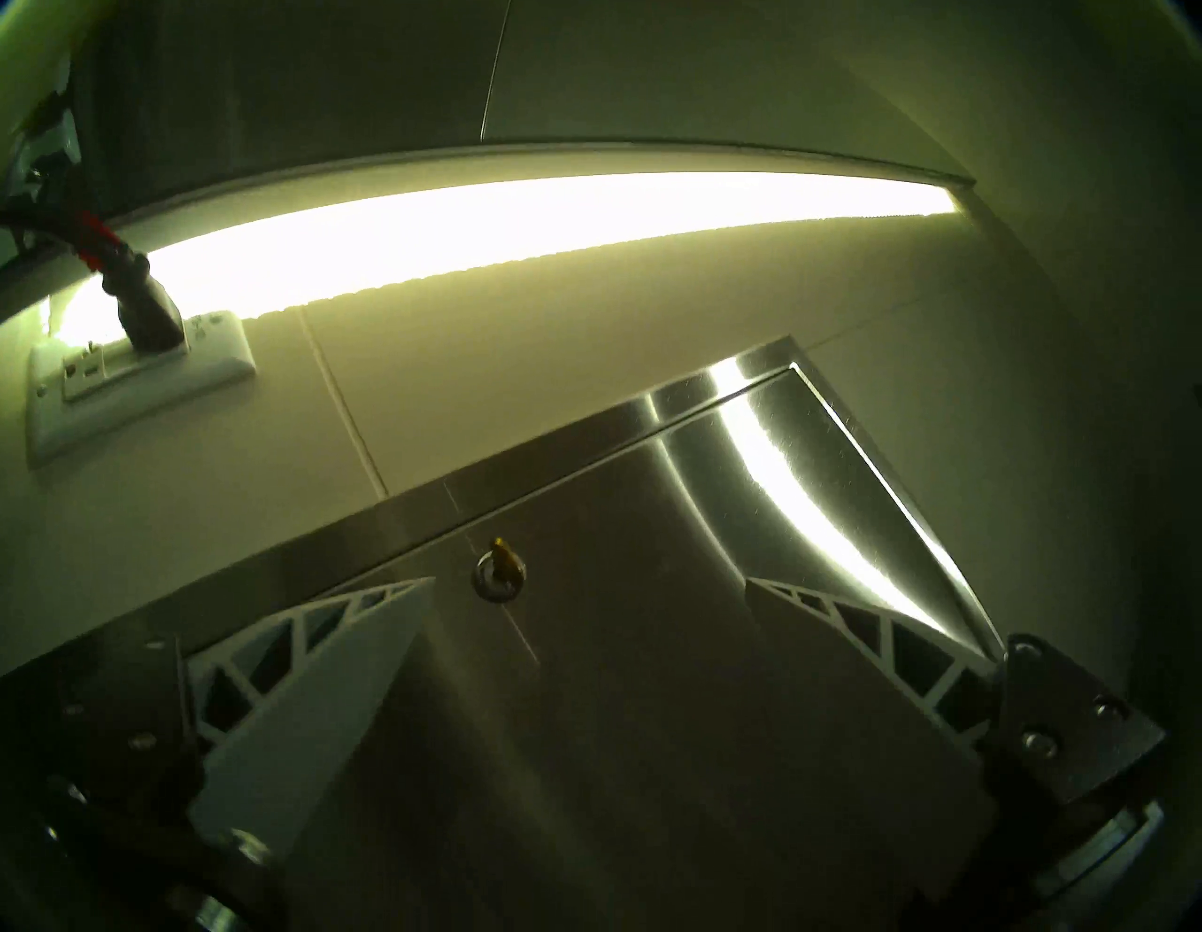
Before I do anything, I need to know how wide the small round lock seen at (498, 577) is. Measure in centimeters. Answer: approximately 2 cm
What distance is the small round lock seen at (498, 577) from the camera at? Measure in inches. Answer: approximately 8 in
